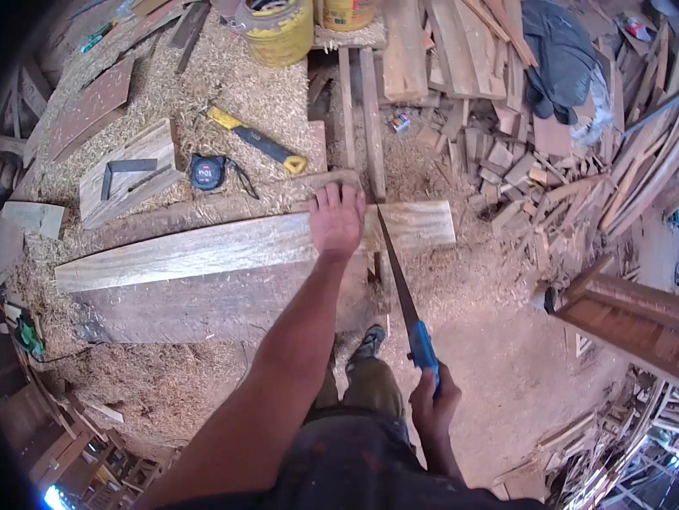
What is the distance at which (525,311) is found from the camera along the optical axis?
1.334m

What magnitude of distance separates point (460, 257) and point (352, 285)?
640 millimetres

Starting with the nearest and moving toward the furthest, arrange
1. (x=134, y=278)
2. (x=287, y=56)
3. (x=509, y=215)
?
(x=287, y=56) → (x=134, y=278) → (x=509, y=215)

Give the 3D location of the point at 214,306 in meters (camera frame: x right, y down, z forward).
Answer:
(-0.303, 0.120, 0.565)

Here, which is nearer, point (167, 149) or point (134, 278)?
point (167, 149)

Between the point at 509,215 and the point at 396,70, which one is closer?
the point at 396,70

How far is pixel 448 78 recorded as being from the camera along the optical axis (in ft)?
1.752

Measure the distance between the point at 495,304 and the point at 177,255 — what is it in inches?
59.77

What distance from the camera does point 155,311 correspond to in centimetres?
55.1

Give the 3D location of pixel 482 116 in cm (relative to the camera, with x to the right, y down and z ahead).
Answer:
(62.6, -63.7, 92.6)

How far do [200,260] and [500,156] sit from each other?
107.9 centimetres

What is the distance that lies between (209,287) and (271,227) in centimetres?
21.6

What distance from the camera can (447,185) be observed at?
3.192 feet

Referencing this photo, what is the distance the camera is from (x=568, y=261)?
1.185 m

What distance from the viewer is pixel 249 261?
0.527m

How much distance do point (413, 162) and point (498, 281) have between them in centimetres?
71.8

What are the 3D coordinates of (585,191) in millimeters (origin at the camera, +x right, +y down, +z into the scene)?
(1234, -340, 842)

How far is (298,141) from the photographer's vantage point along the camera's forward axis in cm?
54.5

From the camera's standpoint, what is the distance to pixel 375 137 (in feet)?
1.861

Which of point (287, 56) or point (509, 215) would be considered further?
point (509, 215)

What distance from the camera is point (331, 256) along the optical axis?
0.448m

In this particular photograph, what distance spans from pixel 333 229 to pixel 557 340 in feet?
6.402

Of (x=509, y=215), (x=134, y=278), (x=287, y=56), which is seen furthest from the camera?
(x=509, y=215)
